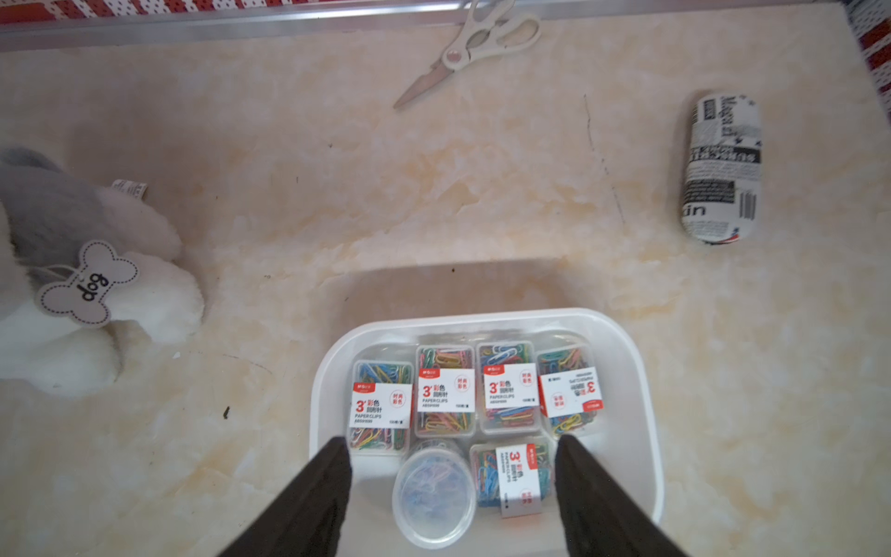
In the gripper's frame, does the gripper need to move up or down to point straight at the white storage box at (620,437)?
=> down
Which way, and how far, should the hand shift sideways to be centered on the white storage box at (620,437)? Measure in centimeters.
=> 14.0 right
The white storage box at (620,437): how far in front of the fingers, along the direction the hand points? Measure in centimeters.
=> 11.2
